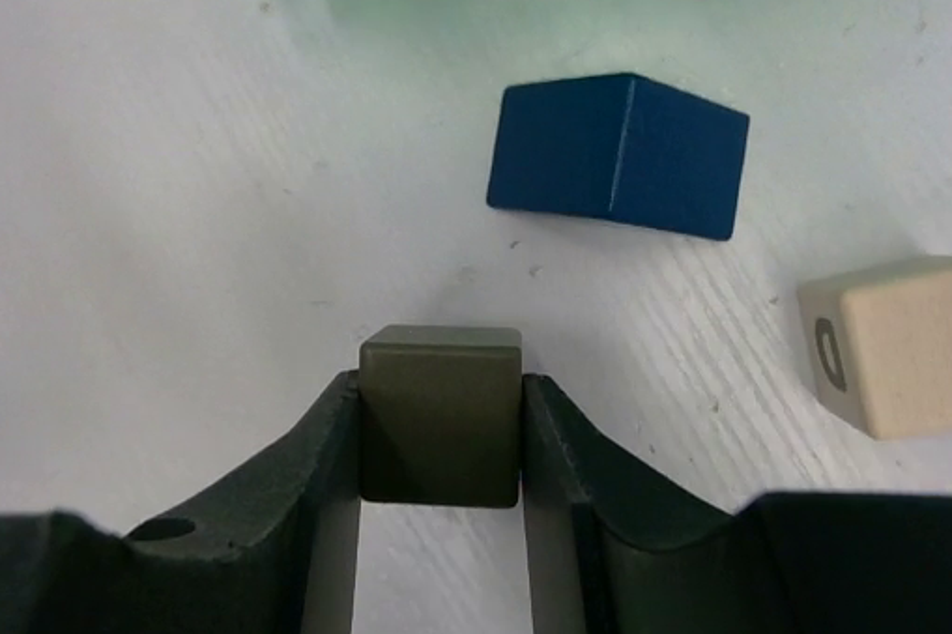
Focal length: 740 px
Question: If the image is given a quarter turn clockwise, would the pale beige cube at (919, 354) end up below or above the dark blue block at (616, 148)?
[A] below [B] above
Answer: A

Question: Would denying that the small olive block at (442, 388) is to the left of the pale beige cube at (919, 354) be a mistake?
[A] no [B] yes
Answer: B

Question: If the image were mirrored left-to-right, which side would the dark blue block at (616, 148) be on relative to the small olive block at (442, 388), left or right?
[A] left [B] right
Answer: A

